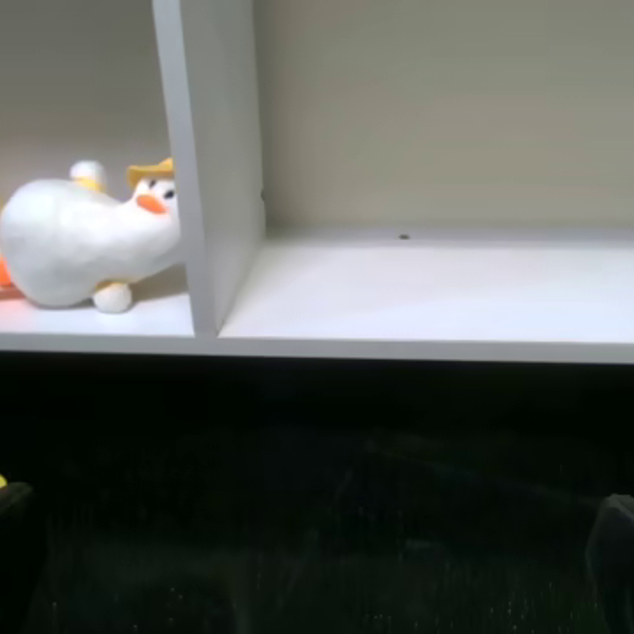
To place a caption next to the white duck outside the gap between the white duck and the gripper, should it sit to the right or left of the white duck? left
If I pad the canvas so the white duck ends up centred, which side needs the extra padding, right or left? left
